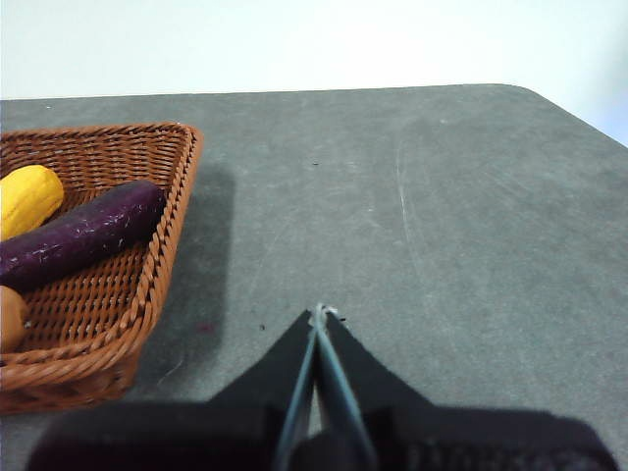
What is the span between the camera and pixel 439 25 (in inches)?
26.05

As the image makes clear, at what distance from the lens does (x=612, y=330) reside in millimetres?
289

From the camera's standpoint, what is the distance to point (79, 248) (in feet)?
0.972

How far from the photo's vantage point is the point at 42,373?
18.1 centimetres

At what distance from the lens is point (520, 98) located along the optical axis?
26.85 inches

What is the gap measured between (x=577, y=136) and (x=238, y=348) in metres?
0.496

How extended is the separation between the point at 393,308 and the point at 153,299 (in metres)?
0.158

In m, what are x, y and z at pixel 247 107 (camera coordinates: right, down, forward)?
(-0.108, -0.184, 0.644)

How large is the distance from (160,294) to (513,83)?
69.6cm

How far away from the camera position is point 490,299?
311 mm

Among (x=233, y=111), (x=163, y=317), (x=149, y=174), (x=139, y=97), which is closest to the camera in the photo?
(x=163, y=317)

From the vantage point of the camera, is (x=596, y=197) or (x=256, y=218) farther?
(x=596, y=197)

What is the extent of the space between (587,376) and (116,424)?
0.280 meters

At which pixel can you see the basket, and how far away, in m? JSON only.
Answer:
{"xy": [162, 246], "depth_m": 0.253}

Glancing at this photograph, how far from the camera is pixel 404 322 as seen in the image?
0.293 meters

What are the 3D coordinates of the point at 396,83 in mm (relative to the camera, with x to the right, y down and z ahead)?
(120, -240, 708)

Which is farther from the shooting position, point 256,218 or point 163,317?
point 256,218

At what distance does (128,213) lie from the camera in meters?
0.319
